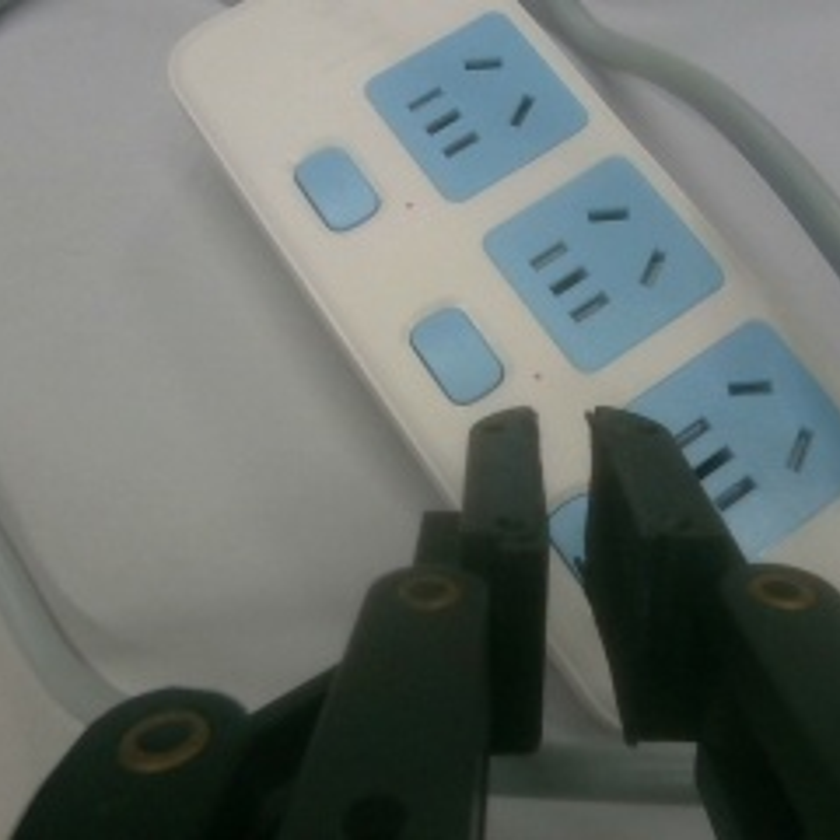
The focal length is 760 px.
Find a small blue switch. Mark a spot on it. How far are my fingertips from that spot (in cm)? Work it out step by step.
Where the fingertips would meet: pixel (556, 464), depth ≈ 11.2 cm
Small blue switch: pixel (456, 355), depth ≈ 13.8 cm
Ahead = object depth − fingertip depth = 13.8 − 11.2 = 2.6 cm
Right of the fingertips ≈ -1.6 cm
Down from the fingertips ≈ -1.8 cm
Distance = √(ahead² + right² + down²) = √(2.6² + (-1.6)² + (-1.8)²) = 3.5 cm
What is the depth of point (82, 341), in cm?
17.0
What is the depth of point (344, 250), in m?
0.143
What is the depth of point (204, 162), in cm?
18.2
